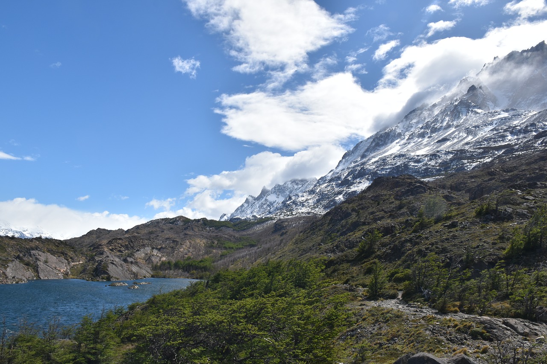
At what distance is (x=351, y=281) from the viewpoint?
7050 cm

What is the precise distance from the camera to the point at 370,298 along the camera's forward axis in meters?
52.7

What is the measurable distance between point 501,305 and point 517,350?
16920 mm

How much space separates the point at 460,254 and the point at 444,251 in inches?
205

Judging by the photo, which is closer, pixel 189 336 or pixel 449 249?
pixel 189 336

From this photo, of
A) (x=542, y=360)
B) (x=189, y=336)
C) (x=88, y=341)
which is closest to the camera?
(x=542, y=360)

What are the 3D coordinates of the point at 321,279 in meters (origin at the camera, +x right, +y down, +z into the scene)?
(12.40, 25.13, 77.56)

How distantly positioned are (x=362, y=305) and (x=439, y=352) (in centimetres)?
2246

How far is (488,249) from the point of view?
2133 inches

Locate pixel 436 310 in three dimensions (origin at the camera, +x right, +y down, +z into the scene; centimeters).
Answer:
(2098, 1655, 3869)

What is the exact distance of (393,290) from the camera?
5291 centimetres

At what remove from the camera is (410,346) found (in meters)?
29.5

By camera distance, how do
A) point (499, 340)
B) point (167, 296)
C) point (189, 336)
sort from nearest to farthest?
1. point (499, 340)
2. point (189, 336)
3. point (167, 296)

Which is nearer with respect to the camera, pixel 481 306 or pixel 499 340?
pixel 499 340

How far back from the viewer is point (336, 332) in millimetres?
32094

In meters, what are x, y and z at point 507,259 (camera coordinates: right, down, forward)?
(37.81, 12.50, 48.59)

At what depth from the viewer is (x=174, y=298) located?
71.5 meters

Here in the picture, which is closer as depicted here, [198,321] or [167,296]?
[198,321]

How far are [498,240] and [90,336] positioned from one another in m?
71.9

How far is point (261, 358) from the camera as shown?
27750mm

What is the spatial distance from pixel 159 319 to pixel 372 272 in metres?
49.3

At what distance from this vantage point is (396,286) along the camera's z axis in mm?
56750

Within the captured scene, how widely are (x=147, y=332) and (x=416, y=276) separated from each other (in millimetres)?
42202
